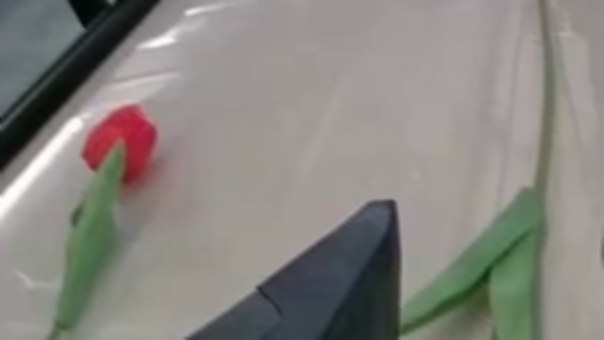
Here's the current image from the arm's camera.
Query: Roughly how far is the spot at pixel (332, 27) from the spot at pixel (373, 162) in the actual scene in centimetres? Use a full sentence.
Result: Measured point to point, the spot at pixel (332, 27) and the spot at pixel (373, 162) are 15.9 centimetres apart.
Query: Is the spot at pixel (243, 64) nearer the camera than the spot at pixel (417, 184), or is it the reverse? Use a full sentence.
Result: Between the spot at pixel (417, 184) and the spot at pixel (243, 64), the nearer to the camera turns out to be the spot at pixel (417, 184).
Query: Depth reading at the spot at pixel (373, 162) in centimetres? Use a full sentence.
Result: Measured from the camera, the spot at pixel (373, 162) is 37.5 centimetres away.
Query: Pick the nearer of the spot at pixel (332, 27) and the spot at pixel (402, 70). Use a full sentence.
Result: Of the spot at pixel (332, 27) and the spot at pixel (402, 70), the camera is closer to the spot at pixel (402, 70).
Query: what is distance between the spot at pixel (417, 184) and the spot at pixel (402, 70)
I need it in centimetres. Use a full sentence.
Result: Measured in 3D, the distance from the spot at pixel (417, 184) to the spot at pixel (402, 70) is 10.3 centimetres.
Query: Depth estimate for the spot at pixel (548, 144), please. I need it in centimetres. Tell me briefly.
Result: The spot at pixel (548, 144) sits 33.5 centimetres from the camera.
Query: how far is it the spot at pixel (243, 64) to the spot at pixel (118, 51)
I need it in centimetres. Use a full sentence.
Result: distance from the spot at pixel (243, 64) to the spot at pixel (118, 51) is roughly 13.4 centimetres
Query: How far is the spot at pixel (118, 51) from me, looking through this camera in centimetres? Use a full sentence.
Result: The spot at pixel (118, 51) is at a depth of 59.0 centimetres.
